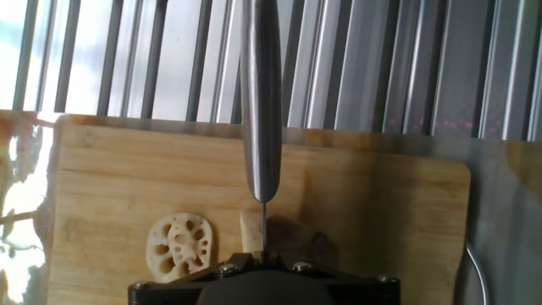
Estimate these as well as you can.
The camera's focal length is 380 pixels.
depth of point (463, 196)
[cm] Tell me briefly. -> It's roughly 29.9 cm from the lens.
Depth to point (124, 186), please. [cm] Tell me briefly. -> It's about 32.0 cm away.
What is the depth value of point (462, 152)? [cm] Tell me briefly. -> Around 31.5 cm.
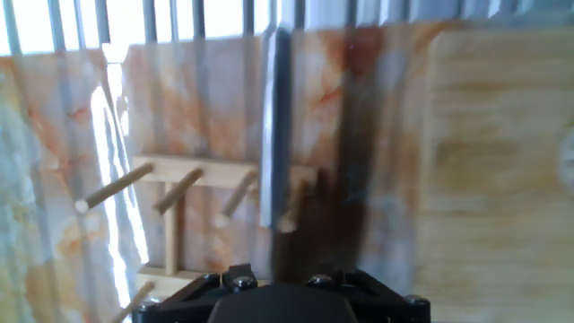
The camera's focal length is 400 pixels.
depth of point (366, 232)
[cm] Tell me briefly. -> It's roughly 35.6 cm from the lens.
Depth to point (374, 126), please. [cm] Tell me briefly. -> It's about 33.0 cm away.
What is the depth value of point (122, 109)? [cm] Tell me briefly. -> Around 34.6 cm.
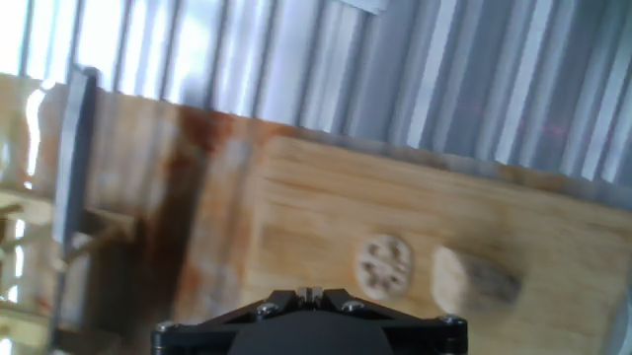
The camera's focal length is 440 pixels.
depth of point (374, 287)
[cm] Tell me briefly. -> It's roughly 37.9 cm from the lens.
Depth to point (518, 310), please. [cm] Tell me briefly. -> It's about 40.3 cm away.
What is the depth value of point (483, 171)? [cm] Tell me briefly. -> Around 40.1 cm.
